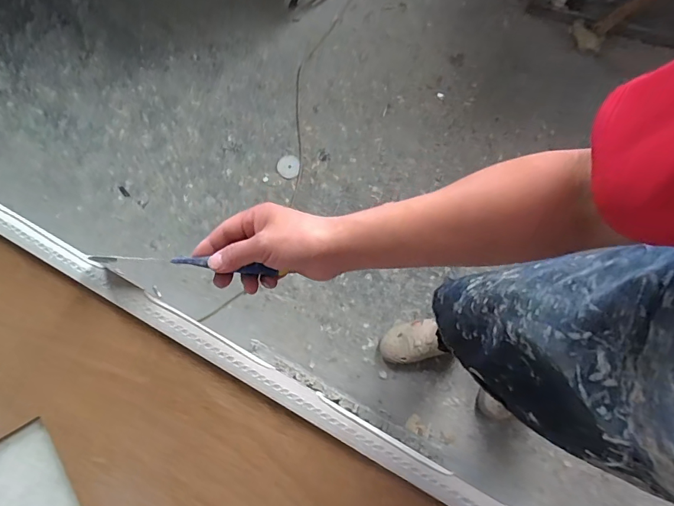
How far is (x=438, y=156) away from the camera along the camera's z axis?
145.0 cm

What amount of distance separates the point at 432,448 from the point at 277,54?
1.36 metres

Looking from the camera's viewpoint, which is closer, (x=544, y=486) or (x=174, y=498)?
(x=174, y=498)

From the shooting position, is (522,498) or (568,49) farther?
(568,49)

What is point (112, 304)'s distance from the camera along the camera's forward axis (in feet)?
1.36

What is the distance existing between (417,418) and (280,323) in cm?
50.5

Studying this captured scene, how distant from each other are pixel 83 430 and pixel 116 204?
42.78 inches

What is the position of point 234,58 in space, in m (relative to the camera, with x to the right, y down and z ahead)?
(-0.352, -0.662, 1.413)

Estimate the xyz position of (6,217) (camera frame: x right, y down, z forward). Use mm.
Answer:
(-349, -37, 417)

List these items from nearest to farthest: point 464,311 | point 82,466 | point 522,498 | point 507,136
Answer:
point 82,466 → point 464,311 → point 522,498 → point 507,136

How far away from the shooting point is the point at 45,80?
1371mm

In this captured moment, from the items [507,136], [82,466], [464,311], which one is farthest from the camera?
[507,136]

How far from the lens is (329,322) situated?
1.35 metres

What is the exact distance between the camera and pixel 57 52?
1382 mm

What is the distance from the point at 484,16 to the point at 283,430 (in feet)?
5.44

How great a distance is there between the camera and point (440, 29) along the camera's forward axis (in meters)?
1.54

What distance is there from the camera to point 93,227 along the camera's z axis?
1.30m

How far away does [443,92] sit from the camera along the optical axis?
1.51 m

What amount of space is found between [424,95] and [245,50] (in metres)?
0.64

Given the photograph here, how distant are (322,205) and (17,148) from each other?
3.412 feet

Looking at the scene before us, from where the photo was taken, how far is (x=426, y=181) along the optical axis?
1394 mm

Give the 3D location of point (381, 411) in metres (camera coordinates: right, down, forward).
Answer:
(0.133, 0.481, 1.307)

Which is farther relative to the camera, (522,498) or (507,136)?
(507,136)
